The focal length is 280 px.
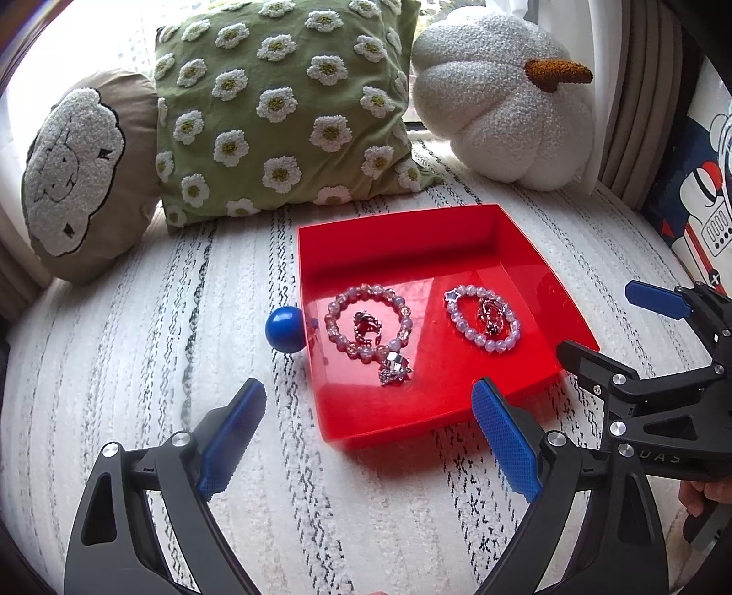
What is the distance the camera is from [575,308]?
6.81 inches

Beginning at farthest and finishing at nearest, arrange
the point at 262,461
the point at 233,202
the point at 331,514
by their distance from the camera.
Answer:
the point at 233,202
the point at 262,461
the point at 331,514

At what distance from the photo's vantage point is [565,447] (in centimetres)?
6.2

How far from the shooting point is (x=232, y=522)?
0.137m

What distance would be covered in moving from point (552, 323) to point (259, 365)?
0.251 metres

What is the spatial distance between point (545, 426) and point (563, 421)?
0.066 ft

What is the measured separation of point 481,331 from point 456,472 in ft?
0.384

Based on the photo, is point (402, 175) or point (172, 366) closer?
point (172, 366)

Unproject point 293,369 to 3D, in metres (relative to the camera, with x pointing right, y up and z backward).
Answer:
(-0.057, -0.051, -0.213)

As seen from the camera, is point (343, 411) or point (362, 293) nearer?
point (343, 411)

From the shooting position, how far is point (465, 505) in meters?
0.145

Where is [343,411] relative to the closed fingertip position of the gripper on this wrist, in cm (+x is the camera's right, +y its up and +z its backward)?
(-1.5, -4.1, -5.9)

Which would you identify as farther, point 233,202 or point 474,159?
point 474,159

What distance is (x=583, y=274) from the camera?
26.4 centimetres

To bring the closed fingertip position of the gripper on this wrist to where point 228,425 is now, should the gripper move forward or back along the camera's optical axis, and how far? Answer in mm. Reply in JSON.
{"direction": "back", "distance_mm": 52}

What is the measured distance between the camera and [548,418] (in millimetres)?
175

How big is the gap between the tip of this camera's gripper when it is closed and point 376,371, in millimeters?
79

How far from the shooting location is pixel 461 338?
22.2 centimetres

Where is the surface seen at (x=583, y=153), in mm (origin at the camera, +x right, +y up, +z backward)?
(355, 245, -302)

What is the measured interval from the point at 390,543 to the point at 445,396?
11.4 cm

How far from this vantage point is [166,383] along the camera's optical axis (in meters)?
0.203

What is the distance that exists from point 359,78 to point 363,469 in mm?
391

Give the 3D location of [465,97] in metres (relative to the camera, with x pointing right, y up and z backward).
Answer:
(0.136, 0.276, -0.284)

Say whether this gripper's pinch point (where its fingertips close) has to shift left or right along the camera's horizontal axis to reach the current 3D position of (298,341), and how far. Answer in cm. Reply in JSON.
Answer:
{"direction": "left", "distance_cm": 4.5}

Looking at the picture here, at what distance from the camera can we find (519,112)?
0.267 meters

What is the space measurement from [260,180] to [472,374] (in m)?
0.298

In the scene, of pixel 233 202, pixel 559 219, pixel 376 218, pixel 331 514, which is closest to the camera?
pixel 331 514
